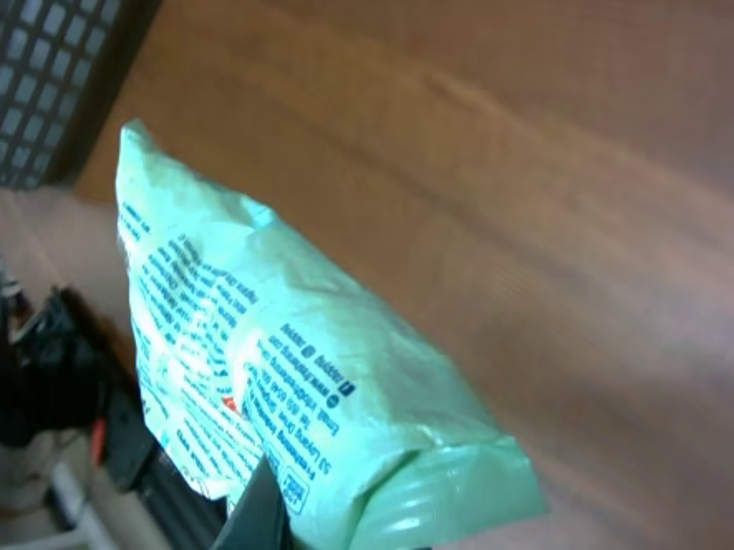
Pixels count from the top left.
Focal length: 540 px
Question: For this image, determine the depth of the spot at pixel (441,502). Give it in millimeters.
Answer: ~68mm.

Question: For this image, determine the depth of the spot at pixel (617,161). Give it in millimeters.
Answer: ~316mm.

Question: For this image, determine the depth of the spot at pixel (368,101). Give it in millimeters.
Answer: ~410mm.

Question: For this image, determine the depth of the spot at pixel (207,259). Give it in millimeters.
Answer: ~102mm.

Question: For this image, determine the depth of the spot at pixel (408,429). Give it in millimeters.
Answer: ~72mm.

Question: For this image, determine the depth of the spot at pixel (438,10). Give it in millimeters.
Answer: ~390mm.

